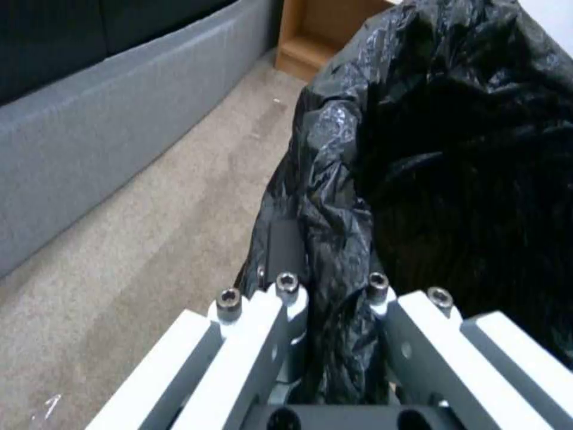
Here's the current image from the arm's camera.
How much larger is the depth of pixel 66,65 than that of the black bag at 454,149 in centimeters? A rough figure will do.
24 cm.

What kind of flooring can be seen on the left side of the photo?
Beige carpet

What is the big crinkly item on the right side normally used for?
It is normally used for holding and collecting trash.

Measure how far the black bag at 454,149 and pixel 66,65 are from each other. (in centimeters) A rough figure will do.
53 cm.

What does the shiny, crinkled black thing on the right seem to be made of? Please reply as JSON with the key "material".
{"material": "plastic"}

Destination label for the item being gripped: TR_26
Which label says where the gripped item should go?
The gripped item should go to TR_26.

